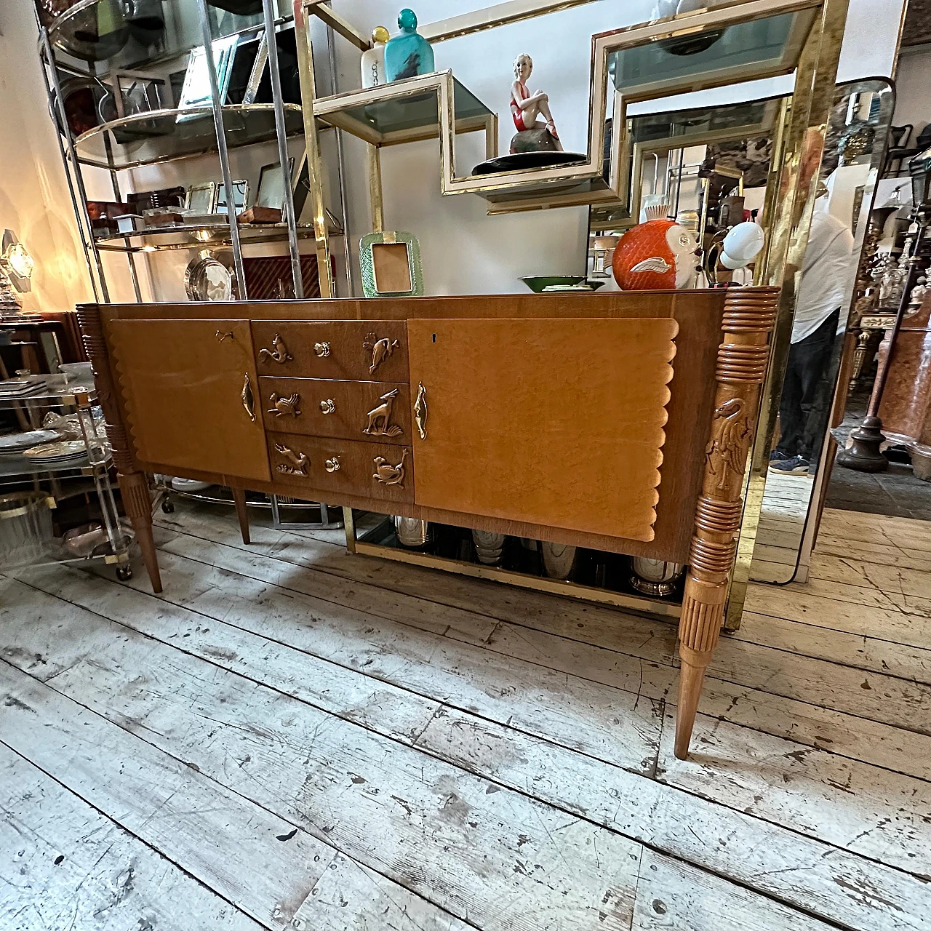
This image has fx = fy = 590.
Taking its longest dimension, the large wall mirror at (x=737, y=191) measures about 1.58m.
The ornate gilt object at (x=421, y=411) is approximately 0.04m in width.
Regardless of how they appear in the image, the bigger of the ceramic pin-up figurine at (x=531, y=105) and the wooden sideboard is the wooden sideboard.
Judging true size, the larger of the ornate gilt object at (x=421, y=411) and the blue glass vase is the blue glass vase.
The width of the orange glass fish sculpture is 0.23m.
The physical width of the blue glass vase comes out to 0.17m.
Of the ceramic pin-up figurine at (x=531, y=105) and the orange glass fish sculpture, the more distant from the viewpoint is the ceramic pin-up figurine.
